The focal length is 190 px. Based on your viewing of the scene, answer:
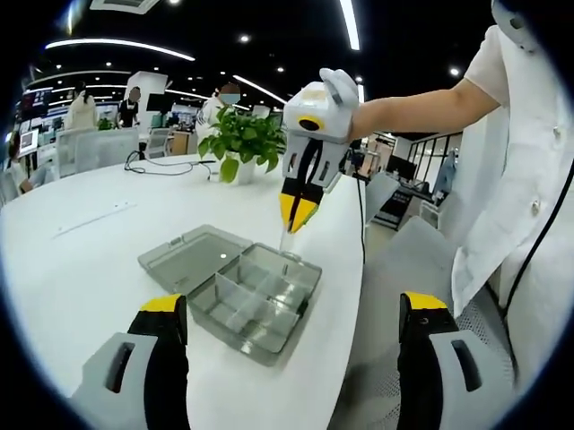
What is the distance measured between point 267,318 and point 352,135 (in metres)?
0.27

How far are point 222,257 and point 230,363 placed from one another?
0.533 ft

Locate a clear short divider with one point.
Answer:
[285,240]

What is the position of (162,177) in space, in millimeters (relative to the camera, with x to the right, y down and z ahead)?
(-511, -142, 616)

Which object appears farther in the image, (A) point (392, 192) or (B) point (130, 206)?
(A) point (392, 192)

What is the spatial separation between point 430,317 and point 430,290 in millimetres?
178

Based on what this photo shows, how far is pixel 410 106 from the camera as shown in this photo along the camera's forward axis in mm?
217

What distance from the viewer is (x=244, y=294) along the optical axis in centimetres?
19.7

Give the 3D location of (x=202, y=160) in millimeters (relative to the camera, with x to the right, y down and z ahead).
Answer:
(-529, -314, 1005)

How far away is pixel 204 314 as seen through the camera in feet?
0.51

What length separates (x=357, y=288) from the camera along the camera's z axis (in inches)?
11.99

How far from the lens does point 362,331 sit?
0.23 metres

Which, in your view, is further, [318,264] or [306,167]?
[318,264]

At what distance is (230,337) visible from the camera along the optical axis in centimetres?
15.3

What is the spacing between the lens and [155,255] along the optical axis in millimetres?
224

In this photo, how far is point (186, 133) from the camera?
12.246 feet

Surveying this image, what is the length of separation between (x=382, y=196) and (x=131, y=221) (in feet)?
4.13
